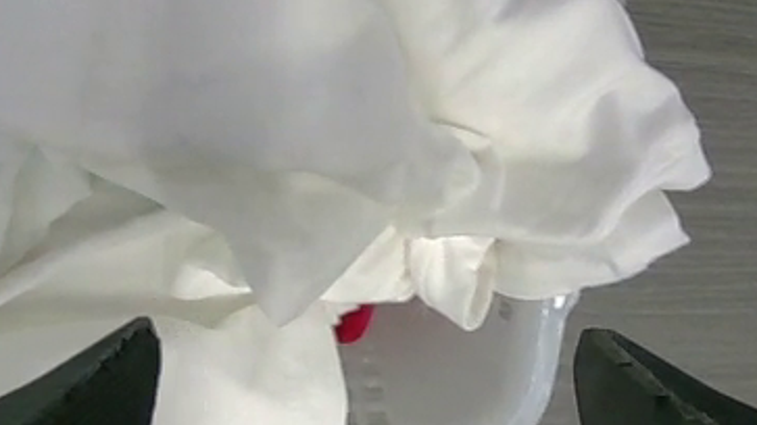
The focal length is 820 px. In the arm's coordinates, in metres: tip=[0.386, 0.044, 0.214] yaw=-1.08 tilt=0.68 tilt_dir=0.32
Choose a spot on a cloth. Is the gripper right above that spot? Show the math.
Cloth: pixel (59, 88)
Where the gripper would land: (345, 263)
Offset right in the picture ≈ -0.058 m
Offset up in the picture ≈ 0.044 m
Picture right, in the arm's axes = (cos(yaw), sin(yaw)) = (cos(-1.08), sin(-1.08)) = (0.471, -0.882)
Picture up, in the arm's axes = (-sin(yaw), cos(yaw)) = (0.882, 0.471)
Move = offset right × picture right + offset up × picture up = -0.058 × (0.471, -0.882) + 0.044 × (0.882, 0.471) = (0.011, 0.072) m
New position = tip + move = (0.386, 0.044) + (0.011, 0.072) = (0.397, 0.116) m
Distance to move = √(0.011² + 0.072²) = 0.073 m
Lined up (within 0.02 m)? 0.073 ≥ 0.02, so no
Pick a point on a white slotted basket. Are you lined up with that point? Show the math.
White slotted basket: pixel (447, 401)
Where the gripper would land: (345, 263)
Offset right in the picture ≈ 0.039 m
Offset up in the picture ≈ -0.063 m
Picture right, in the arm's axes = (cos(yaw), sin(yaw)) = (cos(-1.08), sin(-1.08)) = (0.471, -0.882)
Picture up, in the arm's axes = (-sin(yaw), cos(yaw)) = (0.882, 0.471)
Move = offset right × picture right + offset up × picture up = 0.039 × (0.471, -0.882) + (-0.063) × (0.882, 0.471) = (-0.037, -0.064) m
New position = tip + move = (0.386, 0.044) + (-0.037, -0.064) = (0.349, -0.020) m
Distance to move = √((-0.037)² + (-0.064)²) = 0.074 m
Lined up (within 0.02 m)? 0.074 ≥ 0.02, so no
